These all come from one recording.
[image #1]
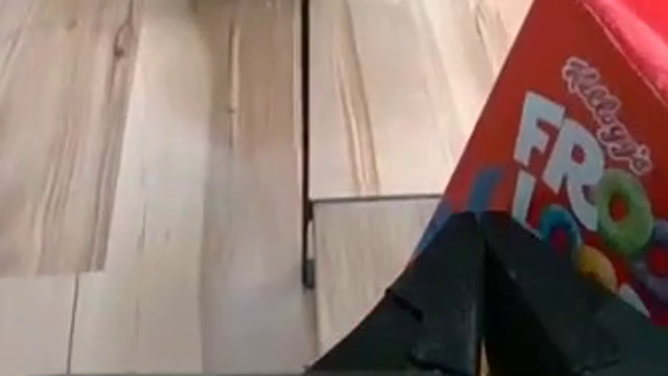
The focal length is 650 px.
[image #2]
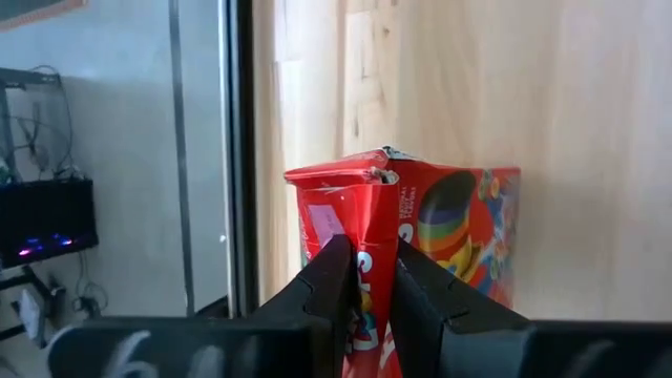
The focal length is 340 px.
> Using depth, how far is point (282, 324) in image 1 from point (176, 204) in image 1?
6.4 cm
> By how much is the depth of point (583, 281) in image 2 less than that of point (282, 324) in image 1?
6.6 cm
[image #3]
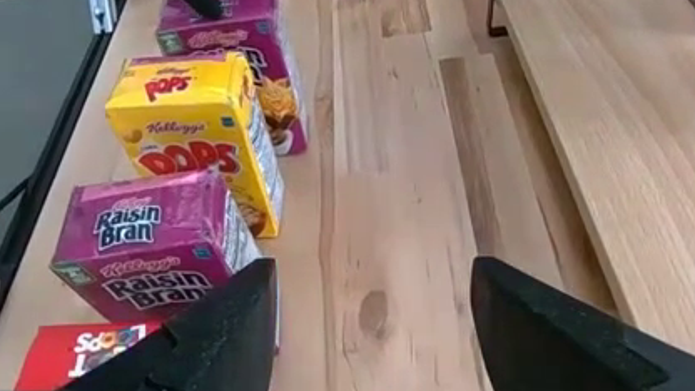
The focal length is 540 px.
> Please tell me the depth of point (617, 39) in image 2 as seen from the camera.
14.6 cm
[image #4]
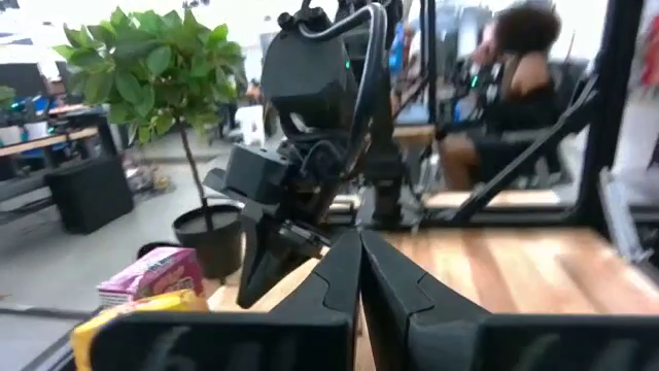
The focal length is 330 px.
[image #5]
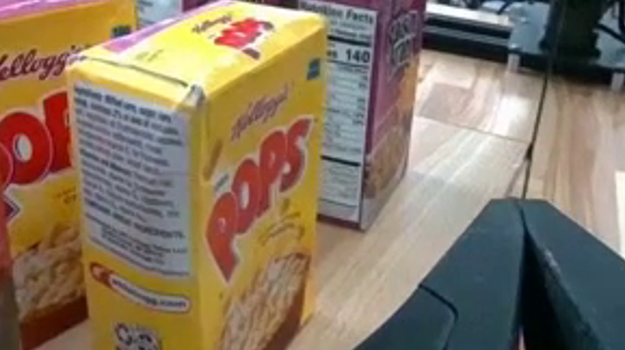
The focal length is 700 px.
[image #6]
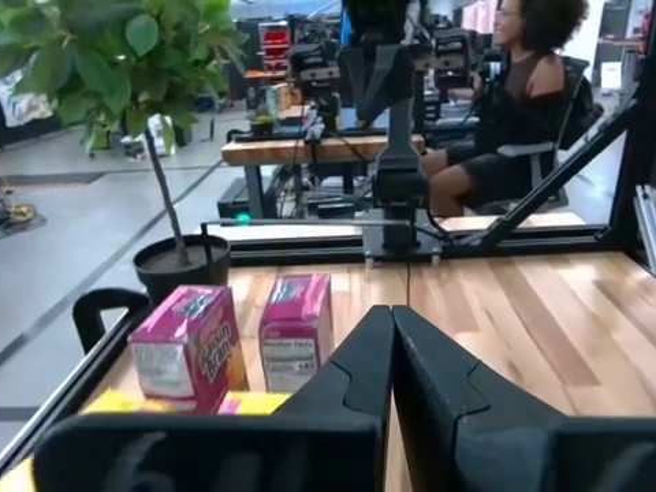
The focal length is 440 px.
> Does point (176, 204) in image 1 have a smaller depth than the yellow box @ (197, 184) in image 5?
No
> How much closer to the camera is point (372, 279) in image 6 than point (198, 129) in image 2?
96.7 cm
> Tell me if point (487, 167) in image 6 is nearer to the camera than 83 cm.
No
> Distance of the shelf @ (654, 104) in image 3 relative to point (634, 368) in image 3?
31.7 cm
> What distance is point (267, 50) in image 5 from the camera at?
20.5 cm
